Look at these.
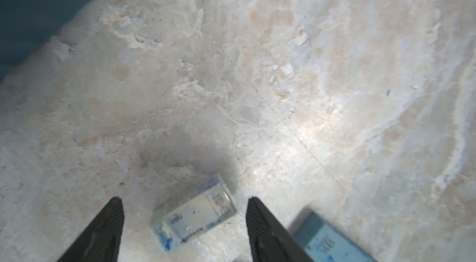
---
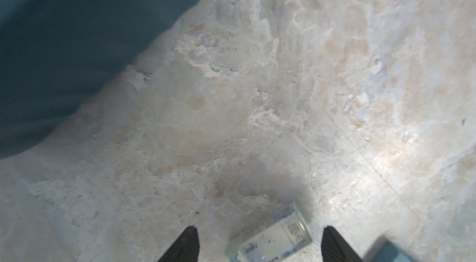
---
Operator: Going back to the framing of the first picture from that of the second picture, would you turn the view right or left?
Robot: right
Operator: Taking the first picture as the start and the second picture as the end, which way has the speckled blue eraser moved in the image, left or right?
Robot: right
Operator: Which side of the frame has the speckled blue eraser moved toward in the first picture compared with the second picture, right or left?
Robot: left
